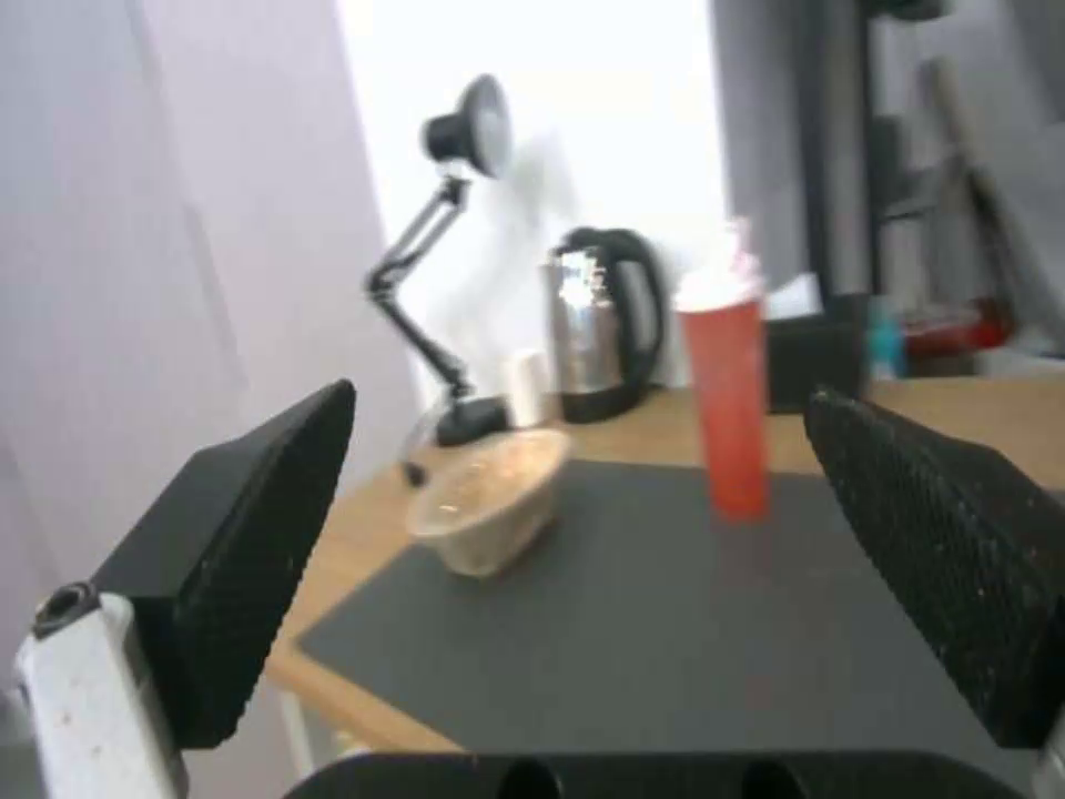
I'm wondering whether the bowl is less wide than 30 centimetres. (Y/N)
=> Y.
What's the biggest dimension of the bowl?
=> 19.3 centimetres.
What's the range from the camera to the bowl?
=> 54.8 centimetres.
